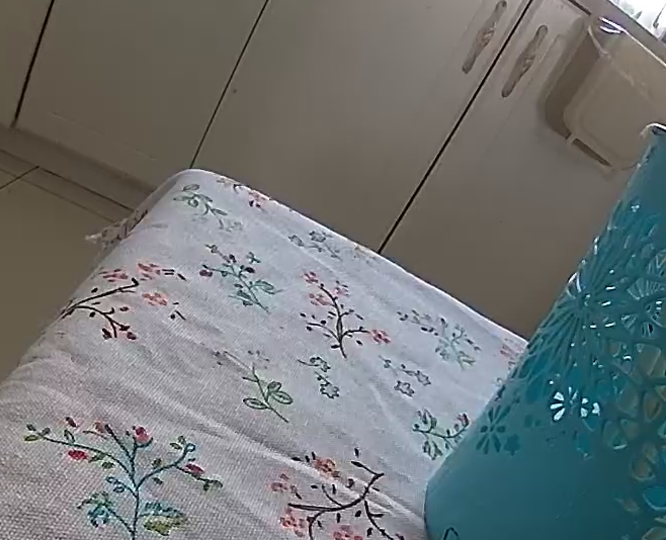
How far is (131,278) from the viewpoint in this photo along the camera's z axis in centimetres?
23.9

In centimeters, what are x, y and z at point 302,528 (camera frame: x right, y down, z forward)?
(-0.8, 8.0, 18.2)

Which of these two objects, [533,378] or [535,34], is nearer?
[533,378]

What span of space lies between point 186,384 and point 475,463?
10.4cm

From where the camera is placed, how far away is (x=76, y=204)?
1114mm

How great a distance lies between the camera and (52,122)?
109.7 centimetres

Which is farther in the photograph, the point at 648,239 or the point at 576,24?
the point at 576,24

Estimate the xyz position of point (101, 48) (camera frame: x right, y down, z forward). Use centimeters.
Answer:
(-39.5, -41.9, 102.8)

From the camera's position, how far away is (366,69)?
1.01 metres

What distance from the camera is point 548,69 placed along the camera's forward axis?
971 millimetres

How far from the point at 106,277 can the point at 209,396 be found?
0.222 ft

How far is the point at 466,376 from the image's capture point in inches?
12.75

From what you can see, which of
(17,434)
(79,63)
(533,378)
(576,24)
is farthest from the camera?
(79,63)

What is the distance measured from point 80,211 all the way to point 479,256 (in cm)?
73.5

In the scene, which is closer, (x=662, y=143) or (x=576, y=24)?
(x=662, y=143)

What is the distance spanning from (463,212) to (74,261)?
67.0 centimetres

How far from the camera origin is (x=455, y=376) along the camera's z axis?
1.044 feet

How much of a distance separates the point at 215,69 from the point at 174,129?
0.14 metres

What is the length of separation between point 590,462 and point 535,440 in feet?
0.07

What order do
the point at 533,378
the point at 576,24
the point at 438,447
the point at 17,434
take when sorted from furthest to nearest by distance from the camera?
the point at 576,24 → the point at 438,447 → the point at 533,378 → the point at 17,434

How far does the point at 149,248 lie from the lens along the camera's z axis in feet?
0.87

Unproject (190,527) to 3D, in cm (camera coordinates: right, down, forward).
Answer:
(-3.9, 7.1, 15.9)

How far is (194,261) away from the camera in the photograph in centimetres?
27.3
